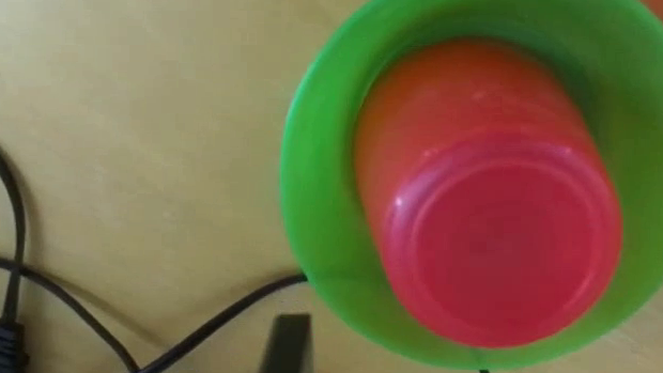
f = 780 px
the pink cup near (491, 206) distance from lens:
17.7 centimeters.
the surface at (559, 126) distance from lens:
18.3 centimeters.
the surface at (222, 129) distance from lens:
26.3 centimeters.
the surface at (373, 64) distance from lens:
22.5 centimeters.
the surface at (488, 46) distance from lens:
23.1 centimeters.
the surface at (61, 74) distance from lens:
25.9 centimeters.
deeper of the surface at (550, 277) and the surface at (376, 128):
The surface at (376, 128).
